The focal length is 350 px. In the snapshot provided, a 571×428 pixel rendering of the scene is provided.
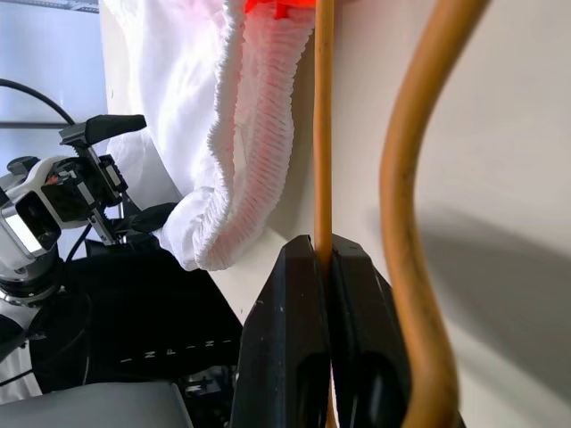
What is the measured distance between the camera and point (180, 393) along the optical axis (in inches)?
13.01

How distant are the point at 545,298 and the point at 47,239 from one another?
1.044 ft

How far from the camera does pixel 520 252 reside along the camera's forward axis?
0.289 ft

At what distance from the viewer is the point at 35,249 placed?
27.6 centimetres

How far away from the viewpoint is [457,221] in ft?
0.325

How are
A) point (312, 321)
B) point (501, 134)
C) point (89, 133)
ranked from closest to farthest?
point (312, 321) < point (501, 134) < point (89, 133)

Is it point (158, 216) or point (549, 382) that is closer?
point (549, 382)

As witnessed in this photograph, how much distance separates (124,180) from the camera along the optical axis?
0.311 meters

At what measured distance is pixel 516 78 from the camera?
0.082 m

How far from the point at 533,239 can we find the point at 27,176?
0.349 metres

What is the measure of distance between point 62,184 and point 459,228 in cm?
28.4

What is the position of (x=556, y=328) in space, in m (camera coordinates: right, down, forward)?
(0.066, 0.028, 0.084)

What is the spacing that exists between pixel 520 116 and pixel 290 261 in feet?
0.211

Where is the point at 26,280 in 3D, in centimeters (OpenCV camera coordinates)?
(-25.3, 6.5, 34.6)

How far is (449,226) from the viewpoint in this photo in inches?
3.98

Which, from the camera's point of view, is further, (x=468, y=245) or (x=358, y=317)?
(x=468, y=245)

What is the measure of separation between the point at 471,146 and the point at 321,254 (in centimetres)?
5.0

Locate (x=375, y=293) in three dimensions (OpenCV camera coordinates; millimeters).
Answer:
(18, 15, 68)

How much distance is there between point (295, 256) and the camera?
0.248ft

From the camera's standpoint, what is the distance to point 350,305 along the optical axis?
0.065m

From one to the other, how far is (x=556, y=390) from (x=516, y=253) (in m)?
0.034

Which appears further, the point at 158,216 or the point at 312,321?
the point at 158,216

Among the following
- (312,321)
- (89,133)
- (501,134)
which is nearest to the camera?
(312,321)
